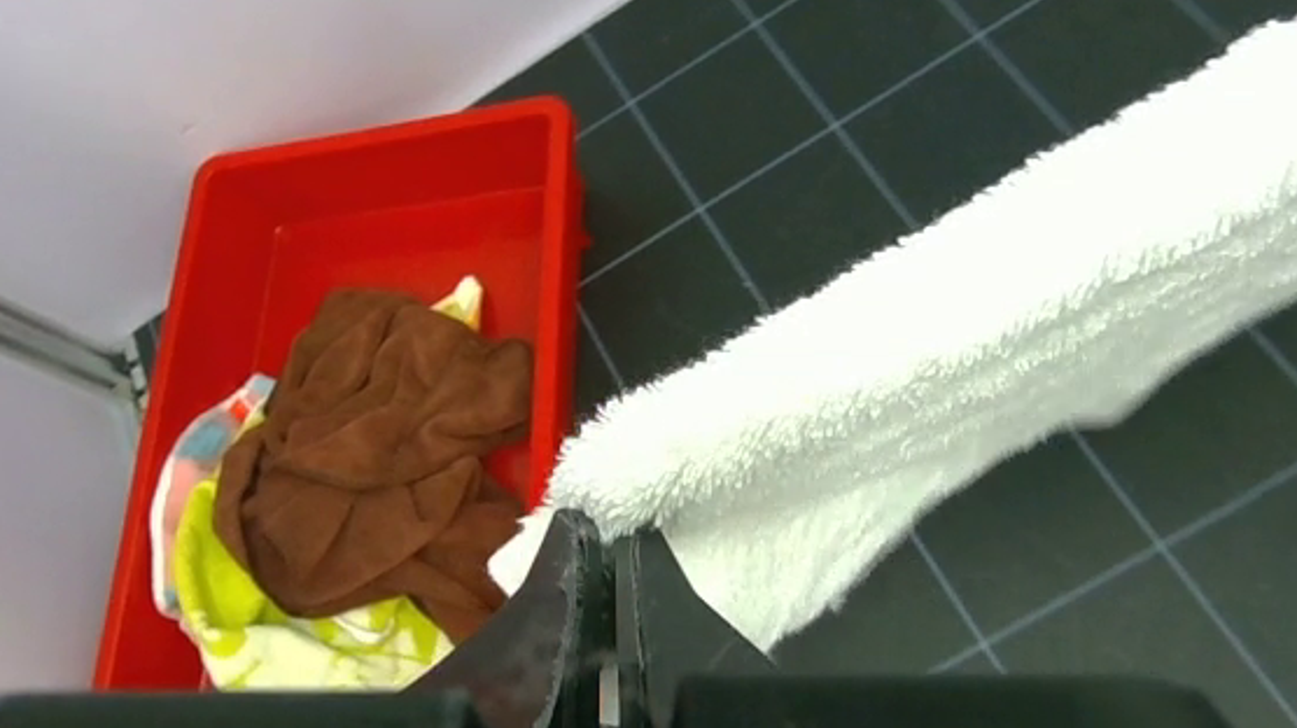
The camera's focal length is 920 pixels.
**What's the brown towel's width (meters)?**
0.165

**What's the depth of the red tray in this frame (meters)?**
0.681

